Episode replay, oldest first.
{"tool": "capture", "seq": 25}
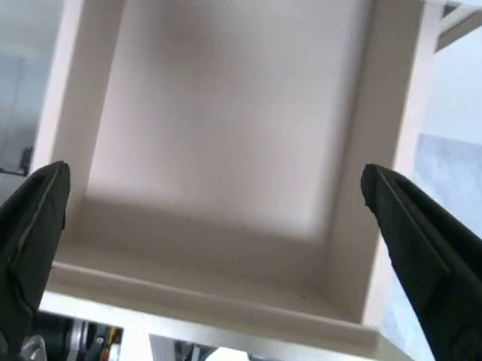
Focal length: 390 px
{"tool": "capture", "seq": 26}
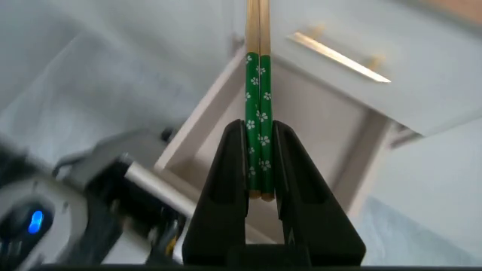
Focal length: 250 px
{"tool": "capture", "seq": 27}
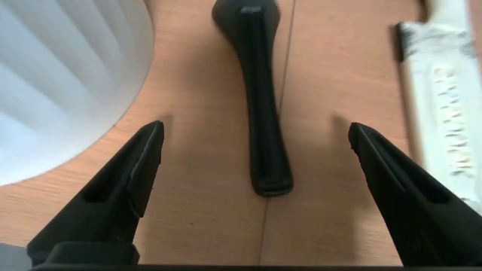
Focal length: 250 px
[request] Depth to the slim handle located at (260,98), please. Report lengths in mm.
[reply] ~147 millimetres.
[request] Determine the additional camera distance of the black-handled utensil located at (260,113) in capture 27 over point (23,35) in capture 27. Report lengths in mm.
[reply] ~60 millimetres.
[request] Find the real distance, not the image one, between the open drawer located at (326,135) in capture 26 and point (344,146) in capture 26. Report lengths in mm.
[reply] ~52 millimetres.
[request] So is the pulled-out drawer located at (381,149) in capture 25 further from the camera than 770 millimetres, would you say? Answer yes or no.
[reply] No.
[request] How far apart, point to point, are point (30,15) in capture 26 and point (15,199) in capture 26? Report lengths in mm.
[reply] ~867 millimetres.
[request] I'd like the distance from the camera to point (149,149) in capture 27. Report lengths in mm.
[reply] ~103 millimetres.
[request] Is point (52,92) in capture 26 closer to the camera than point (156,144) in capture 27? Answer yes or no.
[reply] No.
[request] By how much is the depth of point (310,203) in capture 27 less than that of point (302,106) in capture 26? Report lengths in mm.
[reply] 500 millimetres.
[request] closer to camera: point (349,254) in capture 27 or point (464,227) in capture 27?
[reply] Point (464,227) in capture 27.
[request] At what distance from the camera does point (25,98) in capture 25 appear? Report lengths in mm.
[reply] ~819 millimetres.
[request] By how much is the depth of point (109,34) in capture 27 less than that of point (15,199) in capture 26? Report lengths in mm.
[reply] 267 millimetres.
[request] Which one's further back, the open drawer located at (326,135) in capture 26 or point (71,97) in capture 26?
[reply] Point (71,97) in capture 26.
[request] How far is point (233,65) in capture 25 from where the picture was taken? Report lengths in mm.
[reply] ~523 millimetres.
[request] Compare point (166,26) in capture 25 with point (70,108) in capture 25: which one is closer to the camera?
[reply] Point (70,108) in capture 25.
